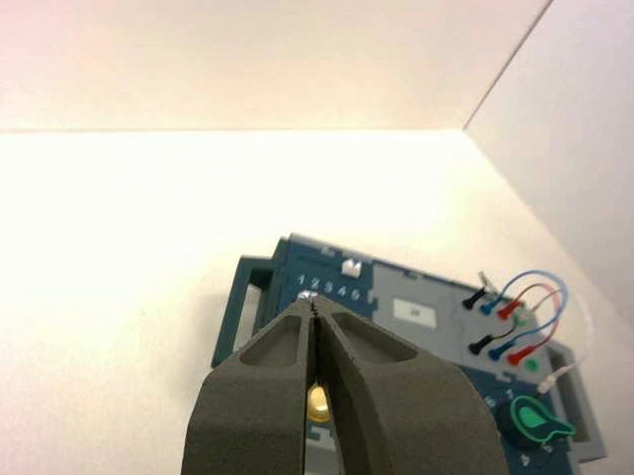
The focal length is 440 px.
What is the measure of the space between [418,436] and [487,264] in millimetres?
673

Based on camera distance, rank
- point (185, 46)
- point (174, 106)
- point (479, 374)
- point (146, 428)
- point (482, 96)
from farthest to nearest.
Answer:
point (482, 96) → point (174, 106) → point (185, 46) → point (479, 374) → point (146, 428)

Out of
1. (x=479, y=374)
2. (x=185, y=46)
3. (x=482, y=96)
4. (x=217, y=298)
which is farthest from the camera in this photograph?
(x=482, y=96)

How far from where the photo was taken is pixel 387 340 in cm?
9.9

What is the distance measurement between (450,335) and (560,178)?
47.1 cm

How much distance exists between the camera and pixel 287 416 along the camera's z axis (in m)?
0.071

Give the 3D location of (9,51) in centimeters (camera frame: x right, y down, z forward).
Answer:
(-35.2, -21.4, 46.9)

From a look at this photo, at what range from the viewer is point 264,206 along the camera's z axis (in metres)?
0.619

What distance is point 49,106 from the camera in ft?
1.768

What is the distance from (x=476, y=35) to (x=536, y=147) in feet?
0.745

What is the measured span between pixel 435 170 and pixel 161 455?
0.652 metres

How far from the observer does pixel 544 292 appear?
2.279 feet

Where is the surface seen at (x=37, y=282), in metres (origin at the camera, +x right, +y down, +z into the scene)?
(-0.295, 0.048, 0.436)

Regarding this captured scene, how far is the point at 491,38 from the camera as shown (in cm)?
77.8

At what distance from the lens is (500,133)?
0.879m

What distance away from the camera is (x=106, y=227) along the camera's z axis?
50.7cm

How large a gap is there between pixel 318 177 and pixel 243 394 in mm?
634

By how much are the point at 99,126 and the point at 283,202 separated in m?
0.282

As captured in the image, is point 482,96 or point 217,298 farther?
point 482,96

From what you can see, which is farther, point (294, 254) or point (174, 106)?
point (174, 106)

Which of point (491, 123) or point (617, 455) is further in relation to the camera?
point (491, 123)

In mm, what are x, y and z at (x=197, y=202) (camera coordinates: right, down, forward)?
(-163, -48, 581)

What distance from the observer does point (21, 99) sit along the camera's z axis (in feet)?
1.693
